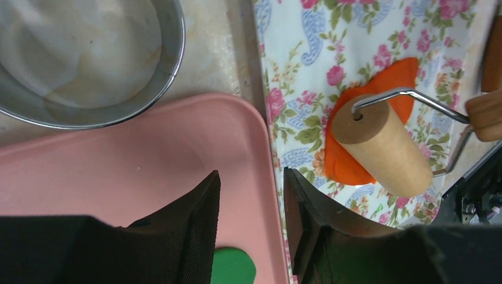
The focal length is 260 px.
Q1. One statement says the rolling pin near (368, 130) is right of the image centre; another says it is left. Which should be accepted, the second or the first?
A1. the first

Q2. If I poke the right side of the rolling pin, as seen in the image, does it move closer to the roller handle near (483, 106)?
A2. no

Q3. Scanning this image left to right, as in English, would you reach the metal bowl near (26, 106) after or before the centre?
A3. before

